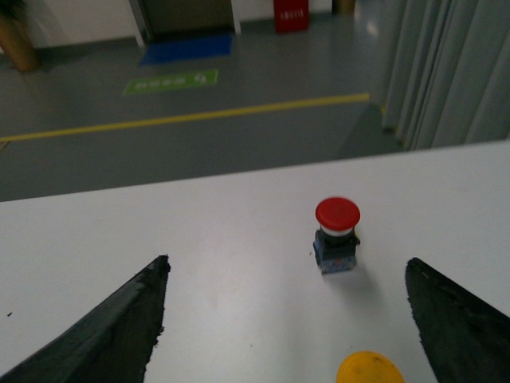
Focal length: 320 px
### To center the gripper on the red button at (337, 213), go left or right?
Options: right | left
right

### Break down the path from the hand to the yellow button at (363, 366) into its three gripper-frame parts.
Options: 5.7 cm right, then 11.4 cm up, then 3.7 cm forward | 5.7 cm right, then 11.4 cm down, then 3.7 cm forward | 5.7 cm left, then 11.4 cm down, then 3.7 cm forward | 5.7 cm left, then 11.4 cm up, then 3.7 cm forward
5.7 cm right, then 11.4 cm down, then 3.7 cm forward

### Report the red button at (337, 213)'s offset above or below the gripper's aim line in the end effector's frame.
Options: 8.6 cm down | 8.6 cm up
8.6 cm down

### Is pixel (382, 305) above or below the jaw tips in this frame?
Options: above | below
below

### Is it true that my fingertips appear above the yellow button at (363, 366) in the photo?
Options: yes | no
yes

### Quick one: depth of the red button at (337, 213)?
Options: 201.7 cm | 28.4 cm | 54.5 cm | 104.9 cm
28.4 cm

